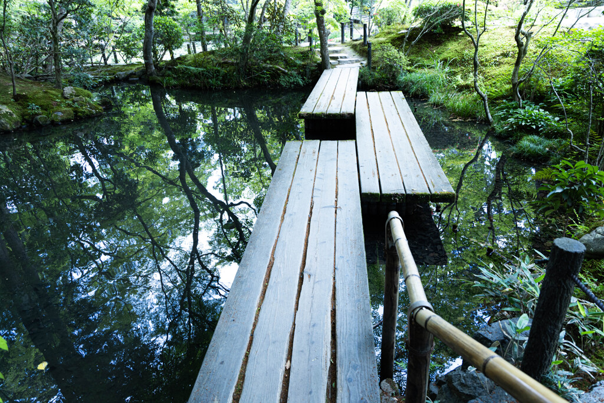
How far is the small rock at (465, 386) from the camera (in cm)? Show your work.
Endpoints: (437, 384), (495, 384)
Actual span: about 28.5 cm
Span in the image = 495 - 437 = 58 px
Focal length: about 350 px
Distance = focal length * actual span / span in the image = 350 * 28.5 / 58 = 172.0 cm
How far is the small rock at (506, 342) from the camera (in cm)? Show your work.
Endpoints: (474, 332), (520, 363)
Actual span: about 30.9 cm
Span in the image = sqrt((520 - 474)^2 + (363 - 332)^2) = 55 px
Distance = focal length * actual span / span in the image = 350 * 30.9 / 55 = 196.6 cm
